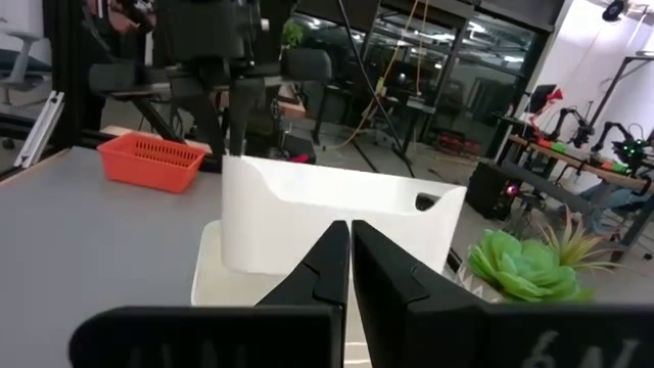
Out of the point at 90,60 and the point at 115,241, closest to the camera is the point at 115,241.
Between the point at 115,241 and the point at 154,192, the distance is 6.0 inches.
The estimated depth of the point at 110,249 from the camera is 16.2 inches.
